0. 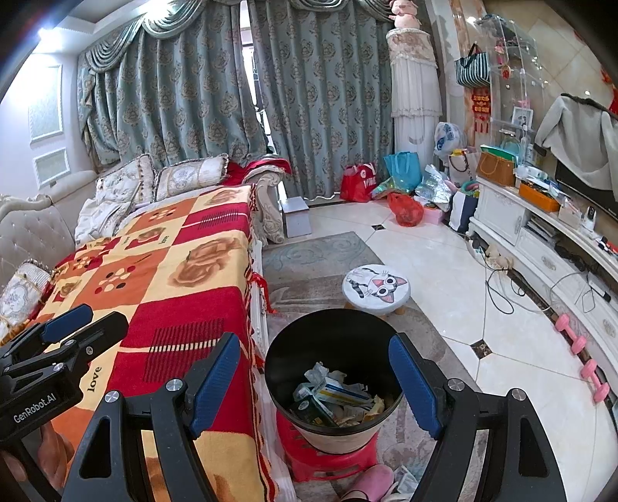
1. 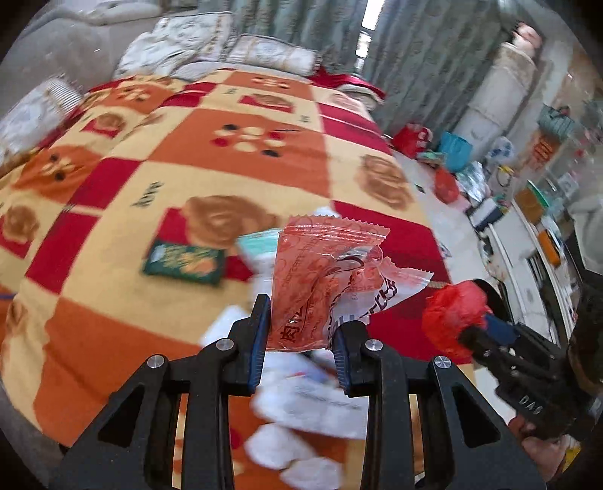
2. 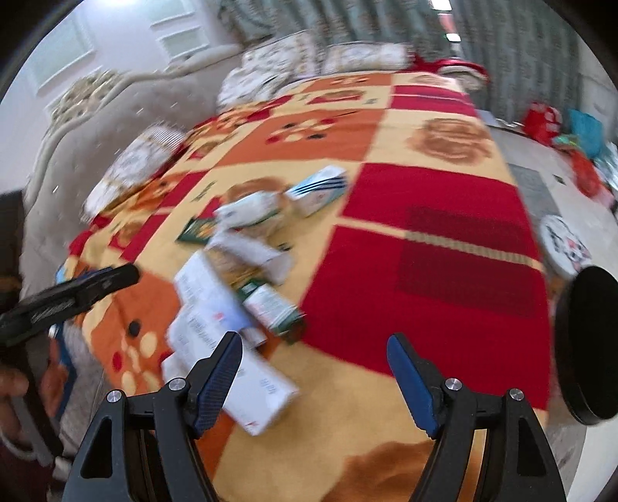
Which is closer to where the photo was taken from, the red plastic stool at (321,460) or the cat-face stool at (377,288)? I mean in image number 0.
the red plastic stool
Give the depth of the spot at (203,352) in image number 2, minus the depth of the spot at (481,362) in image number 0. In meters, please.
-0.544 m
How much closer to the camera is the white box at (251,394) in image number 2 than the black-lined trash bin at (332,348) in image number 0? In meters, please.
0.272 m
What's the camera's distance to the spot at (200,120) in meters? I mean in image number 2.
~1.169 m
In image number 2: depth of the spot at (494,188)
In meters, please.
~0.220 m
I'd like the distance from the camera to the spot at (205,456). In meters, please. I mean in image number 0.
~0.185 m
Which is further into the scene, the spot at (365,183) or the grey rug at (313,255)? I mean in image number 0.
the spot at (365,183)
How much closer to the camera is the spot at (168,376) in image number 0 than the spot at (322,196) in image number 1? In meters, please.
0.097 m
